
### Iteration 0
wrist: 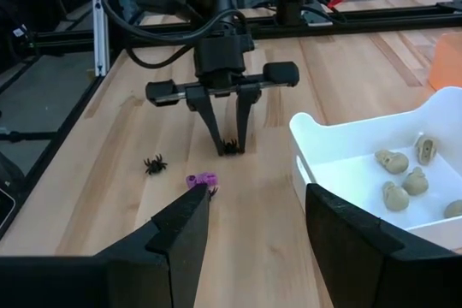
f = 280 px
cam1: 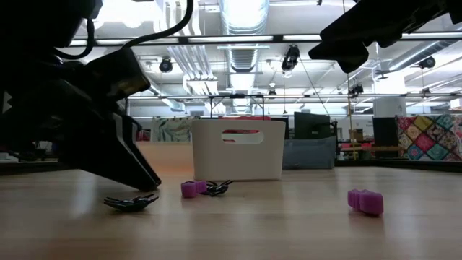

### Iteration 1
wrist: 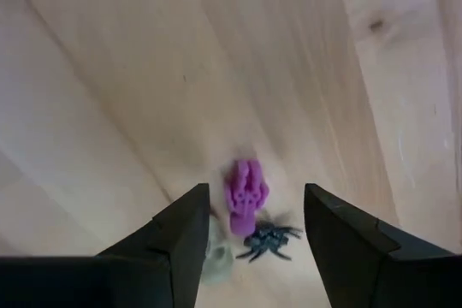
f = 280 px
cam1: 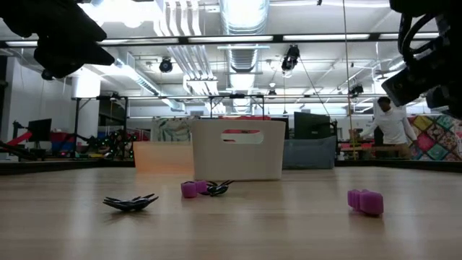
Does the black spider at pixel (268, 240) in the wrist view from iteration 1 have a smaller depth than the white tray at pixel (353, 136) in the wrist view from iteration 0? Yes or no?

Yes

